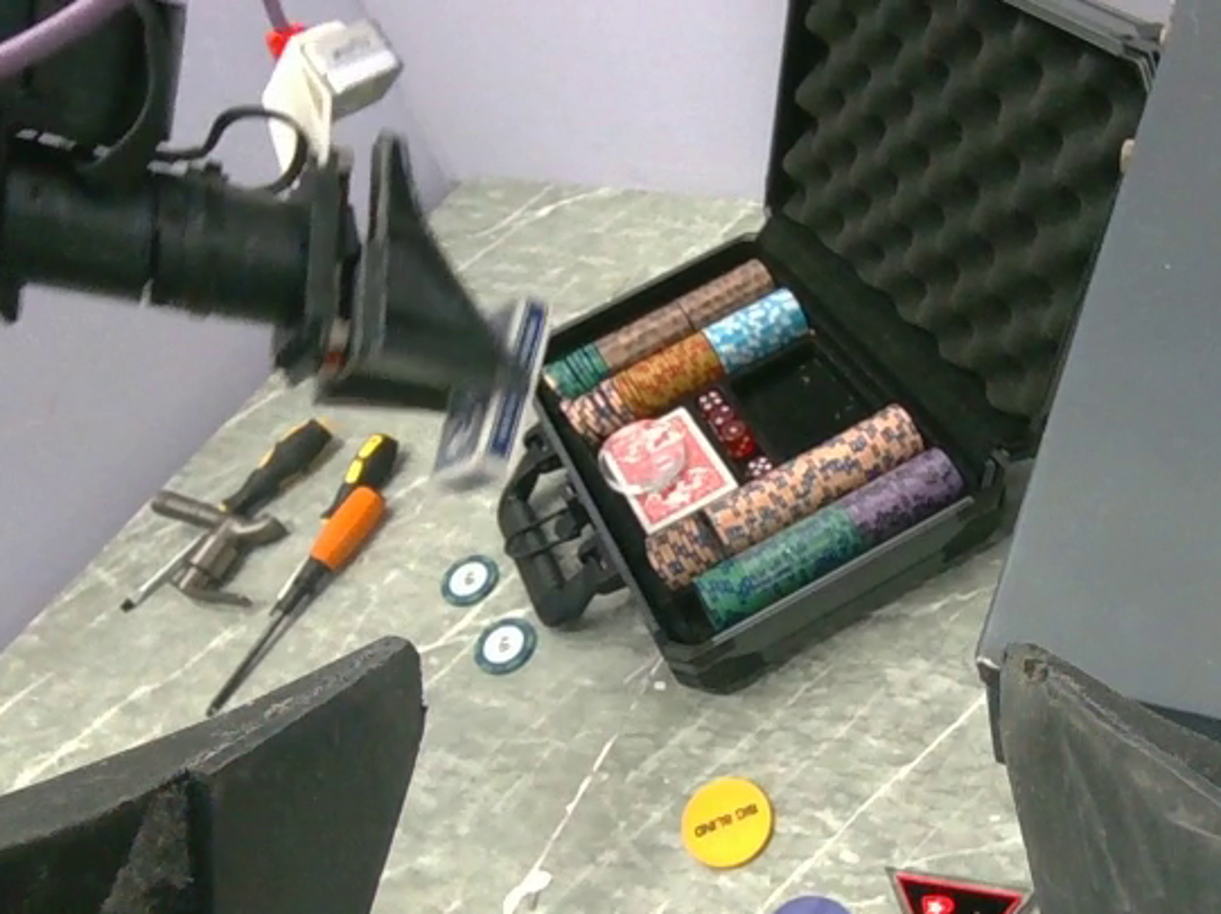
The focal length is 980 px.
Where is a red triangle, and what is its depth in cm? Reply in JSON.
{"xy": [960, 912], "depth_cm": 45.0}
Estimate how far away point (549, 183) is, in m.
0.957
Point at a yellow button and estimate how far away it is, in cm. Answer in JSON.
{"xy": [727, 811], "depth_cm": 51.2}
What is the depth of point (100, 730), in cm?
65.9
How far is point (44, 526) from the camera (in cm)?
76.8
